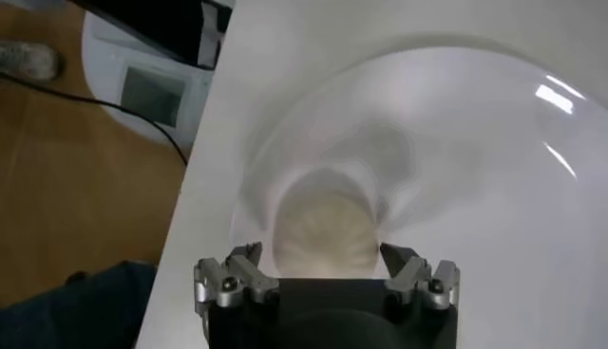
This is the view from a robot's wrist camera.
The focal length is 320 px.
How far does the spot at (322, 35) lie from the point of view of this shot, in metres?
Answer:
0.267
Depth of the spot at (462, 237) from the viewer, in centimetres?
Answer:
24.9
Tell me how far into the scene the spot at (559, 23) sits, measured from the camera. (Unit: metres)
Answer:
0.252
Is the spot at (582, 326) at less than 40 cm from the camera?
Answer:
Yes
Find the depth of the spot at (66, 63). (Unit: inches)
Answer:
44.5
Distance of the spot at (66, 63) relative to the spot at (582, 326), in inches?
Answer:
59.1
